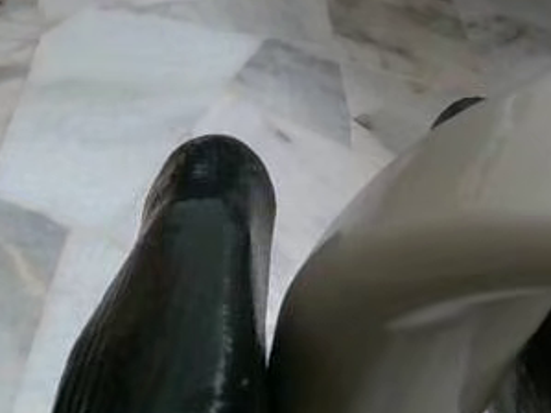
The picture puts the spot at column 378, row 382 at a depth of 6.8 cm.
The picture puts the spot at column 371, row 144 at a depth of 121.8 cm.
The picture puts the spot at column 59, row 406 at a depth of 7.0 cm.
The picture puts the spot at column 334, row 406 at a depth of 7.1 cm.
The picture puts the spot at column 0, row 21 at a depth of 121.1 cm.
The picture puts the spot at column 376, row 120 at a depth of 126.3 cm.
